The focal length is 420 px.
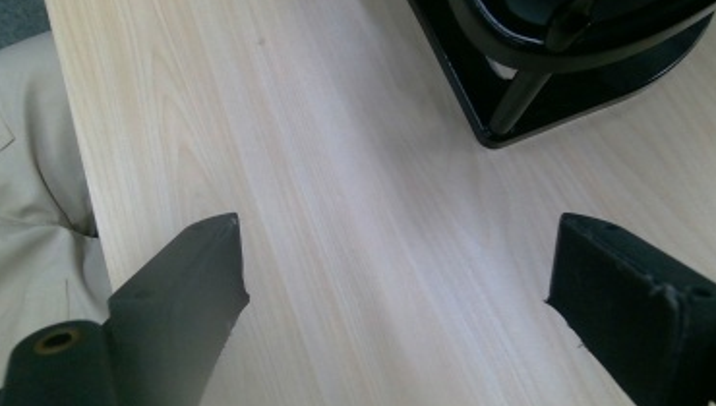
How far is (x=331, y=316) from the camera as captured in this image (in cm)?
26.6

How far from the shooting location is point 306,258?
0.28 meters

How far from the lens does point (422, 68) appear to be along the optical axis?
1.004 feet

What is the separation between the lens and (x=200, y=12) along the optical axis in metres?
0.33

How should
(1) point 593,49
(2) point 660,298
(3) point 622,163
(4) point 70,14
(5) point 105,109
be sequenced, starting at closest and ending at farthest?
(2) point 660,298
(1) point 593,49
(3) point 622,163
(5) point 105,109
(4) point 70,14

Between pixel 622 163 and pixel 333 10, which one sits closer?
pixel 622 163

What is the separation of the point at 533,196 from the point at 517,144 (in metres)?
0.04

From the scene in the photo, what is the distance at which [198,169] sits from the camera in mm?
295

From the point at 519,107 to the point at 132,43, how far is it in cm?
28.6

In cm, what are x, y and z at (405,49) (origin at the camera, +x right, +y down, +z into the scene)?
(3.5, -11.3, 31.1)

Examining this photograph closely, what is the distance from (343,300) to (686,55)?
0.950ft

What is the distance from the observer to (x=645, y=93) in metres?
0.29

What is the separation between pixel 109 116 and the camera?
0.31 m

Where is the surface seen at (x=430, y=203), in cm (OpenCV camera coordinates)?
(4.8, 0.1, 28.1)

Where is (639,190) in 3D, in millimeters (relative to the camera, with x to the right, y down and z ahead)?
(186, -8, 275)

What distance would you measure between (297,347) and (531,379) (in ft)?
0.47

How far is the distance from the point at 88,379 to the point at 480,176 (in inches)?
10.26

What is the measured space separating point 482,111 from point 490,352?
6.15 inches

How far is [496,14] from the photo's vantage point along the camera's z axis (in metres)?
0.20

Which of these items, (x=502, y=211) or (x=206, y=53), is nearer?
(x=502, y=211)

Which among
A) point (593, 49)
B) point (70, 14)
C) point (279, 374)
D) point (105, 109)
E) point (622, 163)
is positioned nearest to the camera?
point (593, 49)

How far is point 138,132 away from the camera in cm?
30.5

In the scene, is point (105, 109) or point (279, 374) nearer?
point (279, 374)
